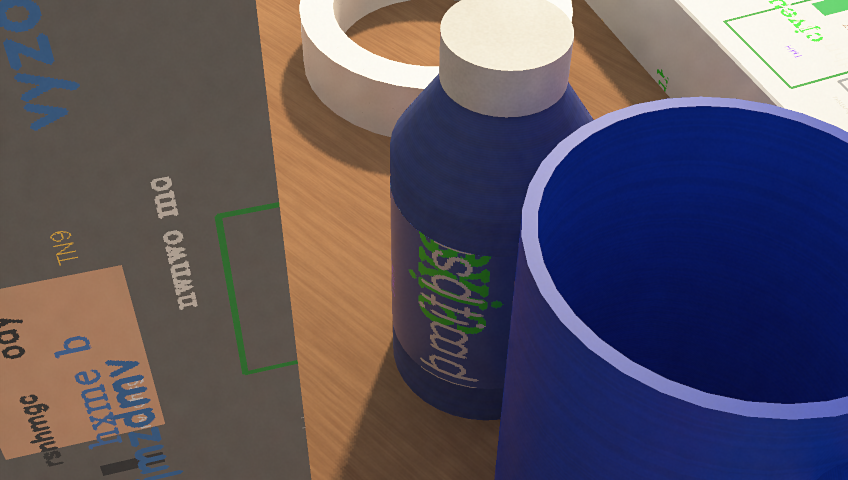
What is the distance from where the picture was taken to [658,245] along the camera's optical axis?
0.871 feet

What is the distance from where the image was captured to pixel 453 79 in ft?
0.824

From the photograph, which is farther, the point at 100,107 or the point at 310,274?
the point at 310,274

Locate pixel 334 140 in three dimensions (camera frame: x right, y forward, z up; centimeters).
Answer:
(-3.2, 39.8, 3.5)

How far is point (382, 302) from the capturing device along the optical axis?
0.346 metres

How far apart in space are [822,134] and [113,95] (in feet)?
0.526

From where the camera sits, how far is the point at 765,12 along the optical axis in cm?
38.8

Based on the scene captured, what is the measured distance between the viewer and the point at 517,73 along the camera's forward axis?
243mm

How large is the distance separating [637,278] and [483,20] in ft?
0.239

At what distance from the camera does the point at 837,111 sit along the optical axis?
0.352 metres

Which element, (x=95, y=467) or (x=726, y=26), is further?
(x=726, y=26)

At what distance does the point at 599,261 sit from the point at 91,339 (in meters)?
0.146

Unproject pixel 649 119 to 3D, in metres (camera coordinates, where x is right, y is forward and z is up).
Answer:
(0.047, 0.235, 0.025)

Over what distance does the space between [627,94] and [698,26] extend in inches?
1.66

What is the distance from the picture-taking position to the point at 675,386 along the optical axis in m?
0.185

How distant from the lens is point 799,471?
0.633 ft

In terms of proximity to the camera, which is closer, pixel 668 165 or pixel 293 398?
pixel 293 398
